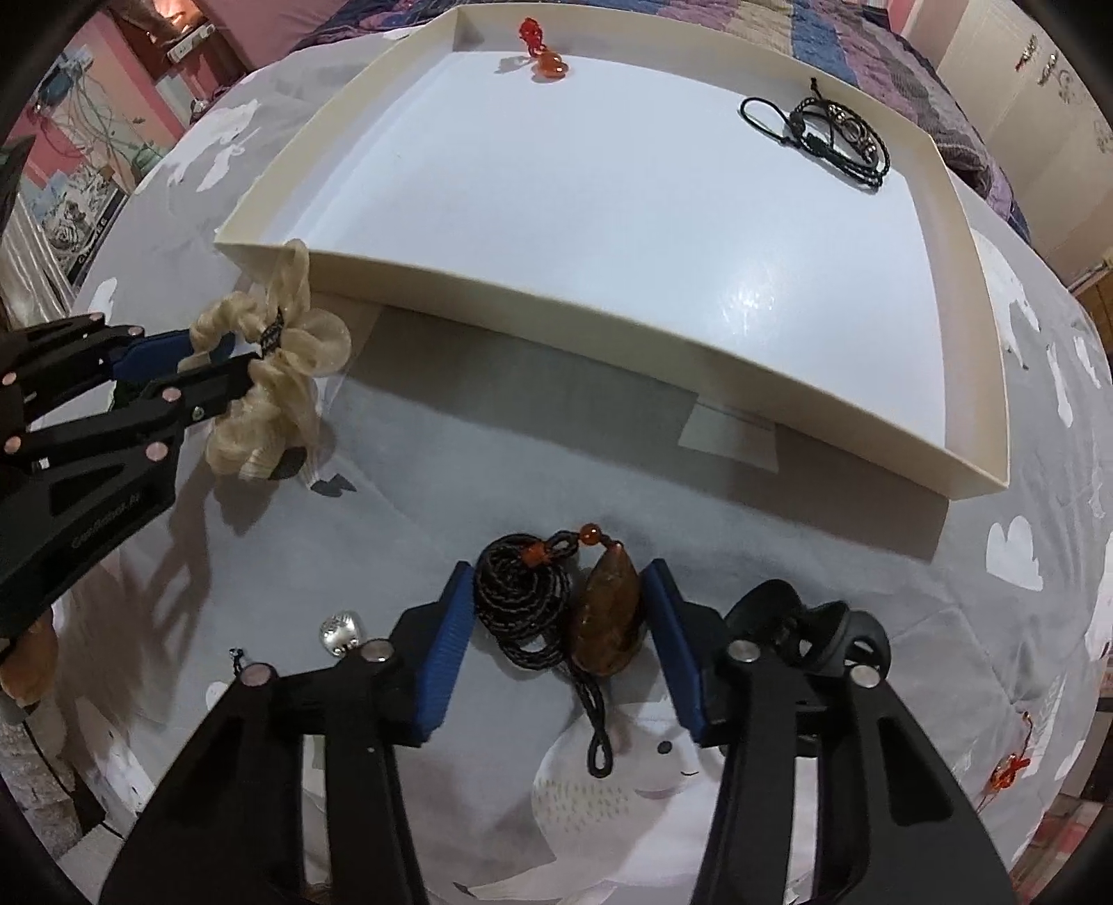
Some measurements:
How wide is the amber pendant located at (604,630), so I know how far to open the claw?
Answer:
1.9 cm
which is nearer, the tray or the amber pendant located at (604,630)
Answer:
the amber pendant
